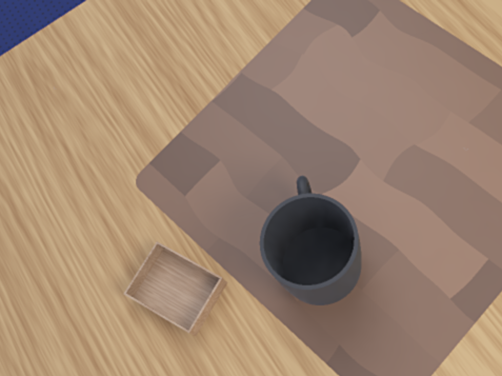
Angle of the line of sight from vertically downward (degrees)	25 degrees
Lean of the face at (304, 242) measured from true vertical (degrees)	90 degrees
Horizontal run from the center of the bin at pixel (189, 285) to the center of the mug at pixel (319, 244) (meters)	0.143 m
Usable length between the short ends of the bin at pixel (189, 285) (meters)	0.076 m
